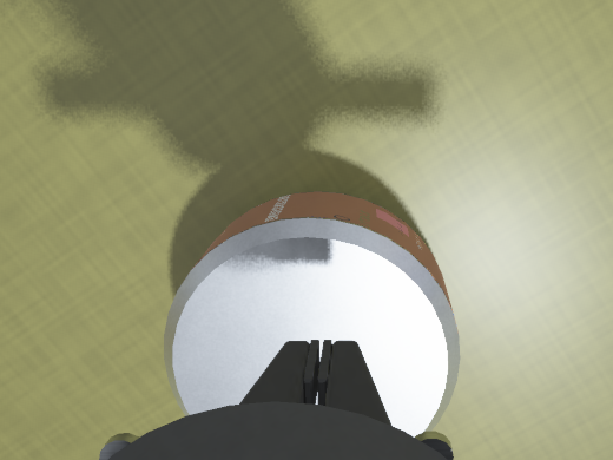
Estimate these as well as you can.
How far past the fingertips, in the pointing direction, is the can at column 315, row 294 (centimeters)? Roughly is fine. 3 cm
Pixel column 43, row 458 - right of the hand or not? no
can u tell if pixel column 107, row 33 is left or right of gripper left
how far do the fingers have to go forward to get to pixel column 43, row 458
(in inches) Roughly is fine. 3 in
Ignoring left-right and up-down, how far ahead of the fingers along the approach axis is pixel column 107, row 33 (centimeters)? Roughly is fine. 7 cm
